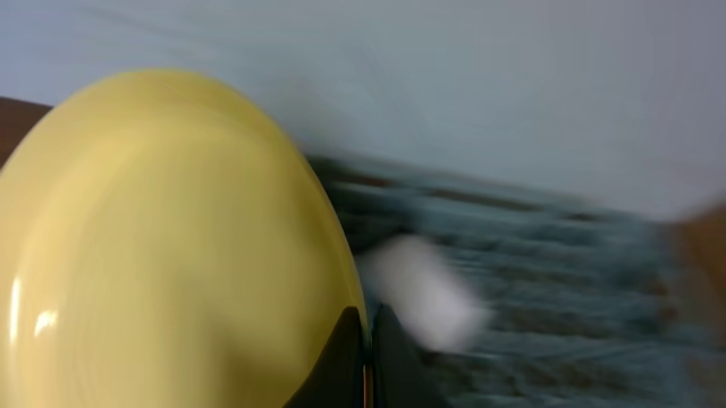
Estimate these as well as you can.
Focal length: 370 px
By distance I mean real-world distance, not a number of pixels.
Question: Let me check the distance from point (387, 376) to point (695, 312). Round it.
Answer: ~0.52 m

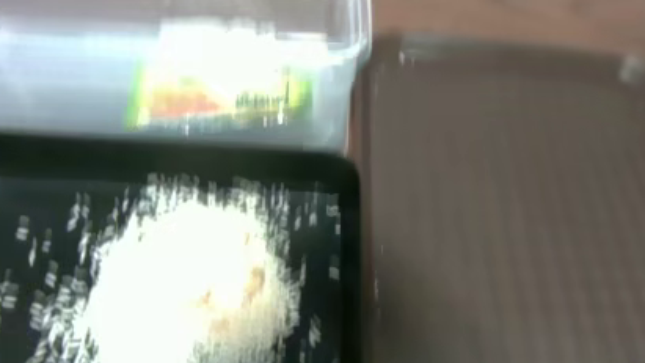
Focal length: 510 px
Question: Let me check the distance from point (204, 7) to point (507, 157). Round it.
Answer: ~0.28 m

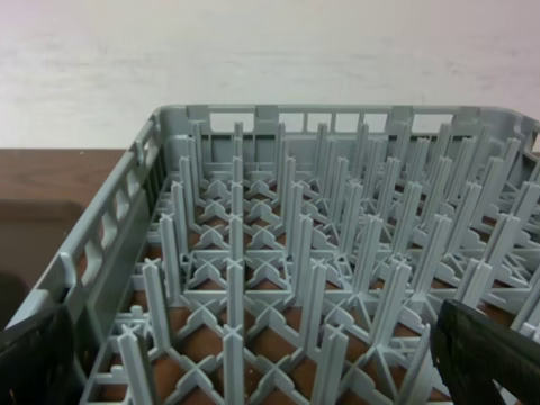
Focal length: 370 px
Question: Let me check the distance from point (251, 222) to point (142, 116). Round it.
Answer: ~0.28 m

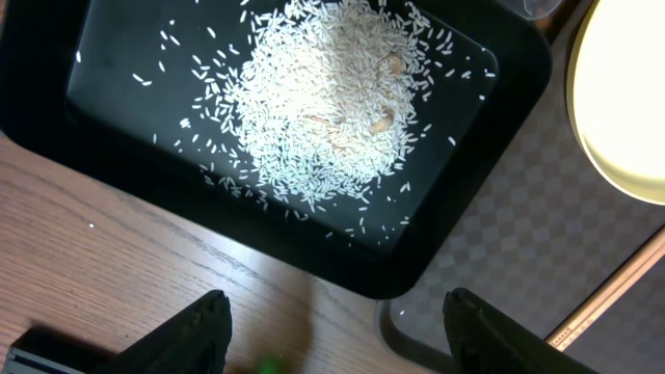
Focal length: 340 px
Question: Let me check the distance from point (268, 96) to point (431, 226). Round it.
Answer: ~0.14 m

